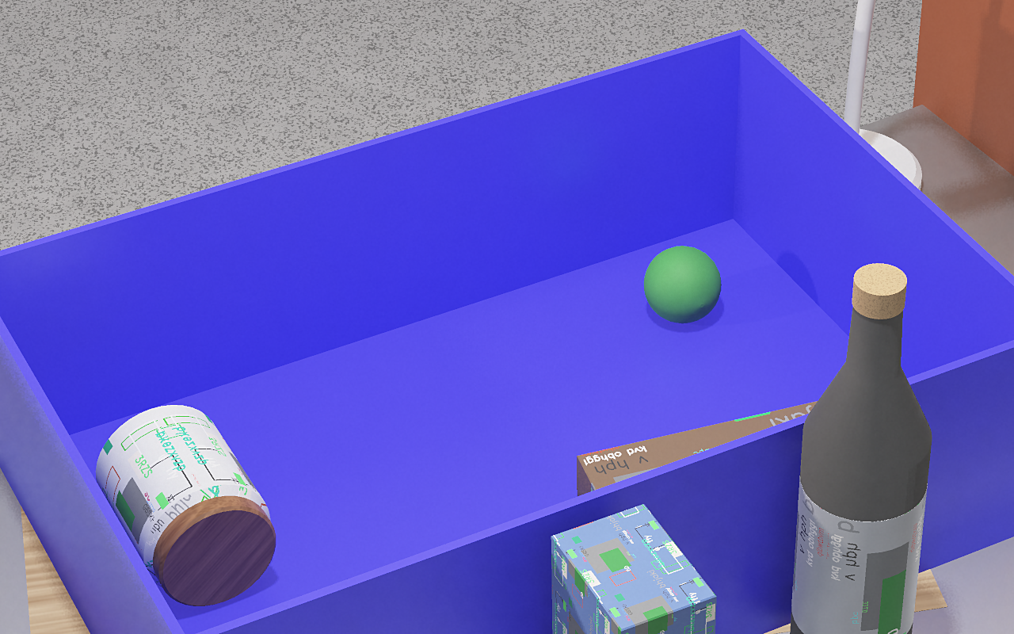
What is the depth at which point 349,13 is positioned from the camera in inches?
138.02

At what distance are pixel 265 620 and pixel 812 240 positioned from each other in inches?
24.53

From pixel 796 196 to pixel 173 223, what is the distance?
46.1 cm

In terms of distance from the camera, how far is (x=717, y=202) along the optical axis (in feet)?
6.710

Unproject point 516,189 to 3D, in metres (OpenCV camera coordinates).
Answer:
(0.007, -0.092, 1.943)

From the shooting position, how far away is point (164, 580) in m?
1.700

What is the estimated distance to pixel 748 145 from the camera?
2002mm

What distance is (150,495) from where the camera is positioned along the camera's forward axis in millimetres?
1710

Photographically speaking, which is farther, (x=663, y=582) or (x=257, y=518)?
(x=257, y=518)

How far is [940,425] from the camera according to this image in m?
1.679

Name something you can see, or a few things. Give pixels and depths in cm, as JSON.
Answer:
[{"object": "bottle", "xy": [863, 479], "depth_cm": 155.5}]

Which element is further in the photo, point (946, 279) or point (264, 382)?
point (264, 382)

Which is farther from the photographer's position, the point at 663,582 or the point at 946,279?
the point at 946,279

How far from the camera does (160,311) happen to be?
185.3 cm

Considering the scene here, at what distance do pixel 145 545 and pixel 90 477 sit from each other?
0.410 ft

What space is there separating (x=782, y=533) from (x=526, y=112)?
1.318 ft

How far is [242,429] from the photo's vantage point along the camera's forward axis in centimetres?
187.9

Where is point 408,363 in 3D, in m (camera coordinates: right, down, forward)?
(-0.071, 0.034, 1.933)
